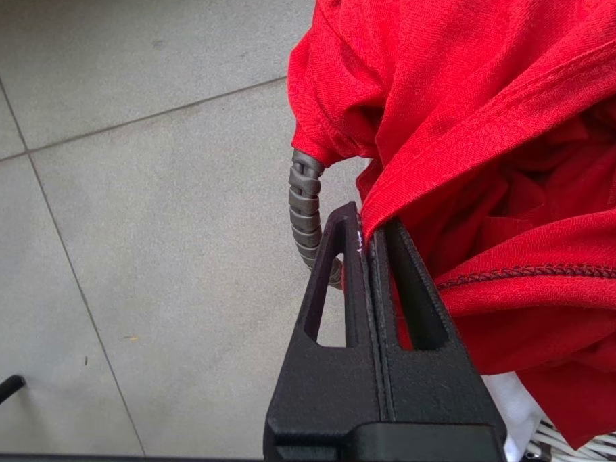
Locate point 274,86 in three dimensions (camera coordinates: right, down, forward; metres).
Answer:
(-0.042, -0.183, 0.556)

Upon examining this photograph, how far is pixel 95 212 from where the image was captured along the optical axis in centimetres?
65.2

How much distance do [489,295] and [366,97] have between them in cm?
7.5

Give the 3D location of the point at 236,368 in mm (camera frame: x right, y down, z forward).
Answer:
(-110, 214, 680)

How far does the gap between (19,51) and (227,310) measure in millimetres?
454

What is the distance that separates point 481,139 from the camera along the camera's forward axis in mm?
115

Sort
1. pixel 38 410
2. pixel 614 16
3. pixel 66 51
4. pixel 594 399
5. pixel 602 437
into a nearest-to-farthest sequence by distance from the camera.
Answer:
pixel 614 16 → pixel 594 399 → pixel 602 437 → pixel 66 51 → pixel 38 410

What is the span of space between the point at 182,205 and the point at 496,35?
1.799 ft

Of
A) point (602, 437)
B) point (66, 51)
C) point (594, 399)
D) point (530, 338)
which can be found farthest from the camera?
point (66, 51)

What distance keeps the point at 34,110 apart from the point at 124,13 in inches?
7.66

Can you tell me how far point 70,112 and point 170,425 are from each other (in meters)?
0.510

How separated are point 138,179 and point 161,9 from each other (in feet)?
0.734

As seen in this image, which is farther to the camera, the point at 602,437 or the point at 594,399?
the point at 602,437

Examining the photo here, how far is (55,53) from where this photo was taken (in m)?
0.598

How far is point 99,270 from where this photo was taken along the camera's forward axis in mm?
677

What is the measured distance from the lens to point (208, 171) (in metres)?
0.604

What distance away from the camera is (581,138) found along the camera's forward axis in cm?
13.1

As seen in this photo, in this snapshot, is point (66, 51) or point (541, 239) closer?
point (541, 239)

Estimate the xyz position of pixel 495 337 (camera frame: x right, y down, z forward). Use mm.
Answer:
(62, 35, 141)

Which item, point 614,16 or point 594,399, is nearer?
point 614,16

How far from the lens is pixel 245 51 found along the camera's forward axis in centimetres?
55.1

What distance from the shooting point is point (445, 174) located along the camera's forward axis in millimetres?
117

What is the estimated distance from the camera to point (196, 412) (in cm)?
71.5
